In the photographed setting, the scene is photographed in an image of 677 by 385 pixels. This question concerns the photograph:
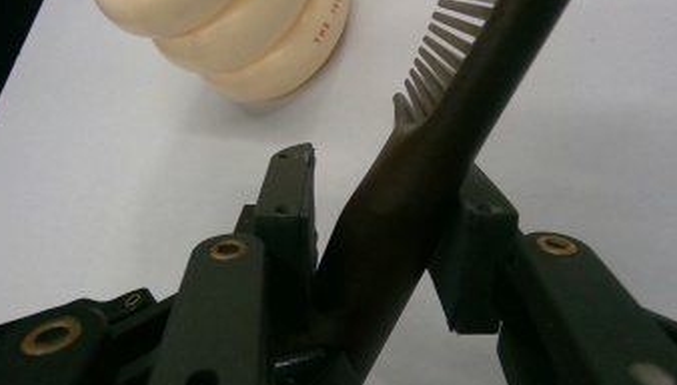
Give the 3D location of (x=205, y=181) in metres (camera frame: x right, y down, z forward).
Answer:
(-0.080, -0.007, 0.259)

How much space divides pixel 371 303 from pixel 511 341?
1.03 inches

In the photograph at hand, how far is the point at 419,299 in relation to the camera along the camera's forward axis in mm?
173

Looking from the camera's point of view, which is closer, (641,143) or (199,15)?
(641,143)

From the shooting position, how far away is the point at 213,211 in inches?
9.76

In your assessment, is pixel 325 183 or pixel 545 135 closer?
pixel 545 135

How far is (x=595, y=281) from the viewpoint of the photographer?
6.7 centimetres

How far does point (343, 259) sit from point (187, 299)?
1.30 inches

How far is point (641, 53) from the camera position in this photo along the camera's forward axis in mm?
160

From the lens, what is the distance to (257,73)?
225 millimetres

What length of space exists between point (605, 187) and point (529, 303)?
0.348 ft

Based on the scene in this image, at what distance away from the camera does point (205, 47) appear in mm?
204

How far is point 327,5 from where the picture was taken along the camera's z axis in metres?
0.217

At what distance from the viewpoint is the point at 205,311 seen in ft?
0.199

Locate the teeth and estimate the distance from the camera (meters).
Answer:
(457, 41), 0.081 meters

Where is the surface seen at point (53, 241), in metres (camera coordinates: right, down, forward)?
(-0.216, 0.037, 0.325)

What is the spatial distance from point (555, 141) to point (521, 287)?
112mm

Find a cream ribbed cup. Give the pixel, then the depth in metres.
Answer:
(221, 19), 0.193 metres

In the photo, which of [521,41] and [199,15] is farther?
[199,15]
